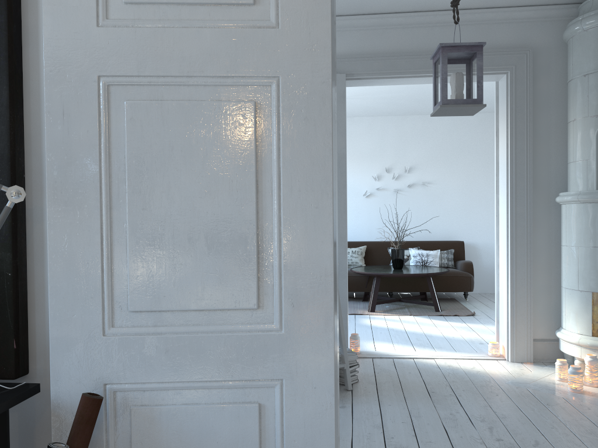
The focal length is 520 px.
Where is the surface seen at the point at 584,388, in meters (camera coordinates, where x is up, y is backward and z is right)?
(-1.05, -3.49, 1.93)

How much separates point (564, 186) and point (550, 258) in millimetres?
579

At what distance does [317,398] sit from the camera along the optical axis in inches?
48.8

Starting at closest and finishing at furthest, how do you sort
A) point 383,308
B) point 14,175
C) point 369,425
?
1. point 14,175
2. point 369,425
3. point 383,308

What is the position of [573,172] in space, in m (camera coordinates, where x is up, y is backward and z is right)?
(0.45, -3.84, 2.03)

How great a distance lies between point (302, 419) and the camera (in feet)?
4.06

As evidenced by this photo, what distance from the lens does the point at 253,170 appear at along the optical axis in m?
1.22

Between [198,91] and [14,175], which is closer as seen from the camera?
[198,91]

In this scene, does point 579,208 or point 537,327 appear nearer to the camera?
point 579,208

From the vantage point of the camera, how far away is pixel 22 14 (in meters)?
1.38

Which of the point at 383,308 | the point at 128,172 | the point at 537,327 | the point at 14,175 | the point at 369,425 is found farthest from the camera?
the point at 383,308

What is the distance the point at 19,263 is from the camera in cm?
136

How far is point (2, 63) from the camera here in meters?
1.33

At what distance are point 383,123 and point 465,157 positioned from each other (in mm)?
1381

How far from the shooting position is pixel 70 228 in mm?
1201

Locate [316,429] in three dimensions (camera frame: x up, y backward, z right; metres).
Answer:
(-0.47, -1.24, 0.04)

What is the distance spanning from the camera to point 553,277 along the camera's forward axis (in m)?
4.16

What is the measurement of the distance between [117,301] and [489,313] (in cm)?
587

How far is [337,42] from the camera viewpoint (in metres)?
4.29

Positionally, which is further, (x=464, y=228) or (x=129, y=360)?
(x=464, y=228)

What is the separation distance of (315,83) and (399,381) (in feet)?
9.73

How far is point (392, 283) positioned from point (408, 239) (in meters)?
1.19

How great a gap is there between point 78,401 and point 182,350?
27cm
